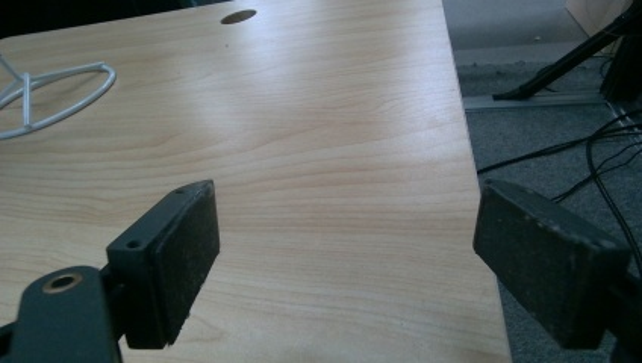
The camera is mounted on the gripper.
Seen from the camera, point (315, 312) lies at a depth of 131 millimetres.
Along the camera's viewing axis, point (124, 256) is 64 millimetres out.
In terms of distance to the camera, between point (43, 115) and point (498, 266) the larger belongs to point (43, 115).
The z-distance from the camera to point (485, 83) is 1329 millimetres.
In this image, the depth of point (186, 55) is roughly 361 millimetres.
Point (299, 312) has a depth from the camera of 132 millimetres.
